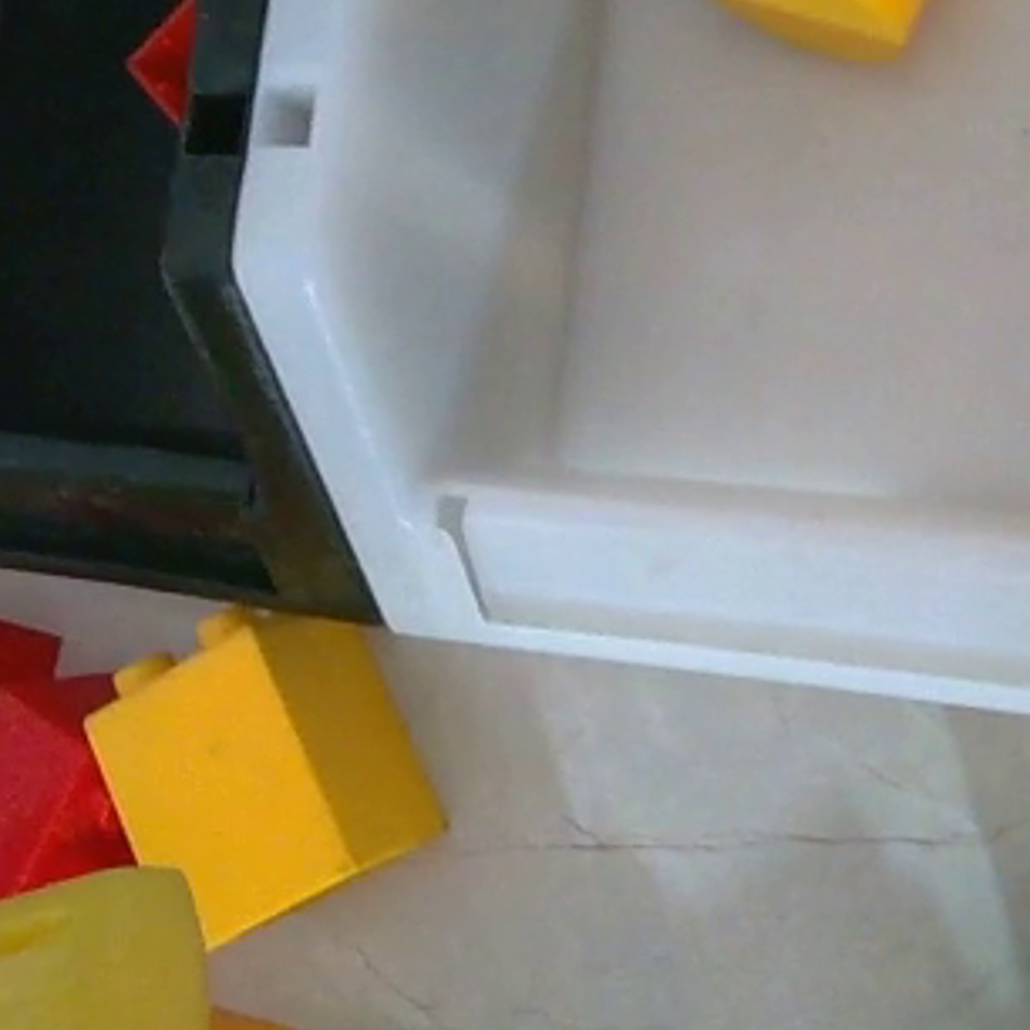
Someone wants to drag the yellow brick near (257,759) to the white bin near (1028,365). Do they drag it right or left in the picture?
Right

To get the white bin near (1028,365) to the yellow brick near (257,759), which way does it have to go in the frame: down or up?
Down

Robot gripper fingers open to 80 mm: is the yellow brick near (257,759) too wide to fit between them?
No

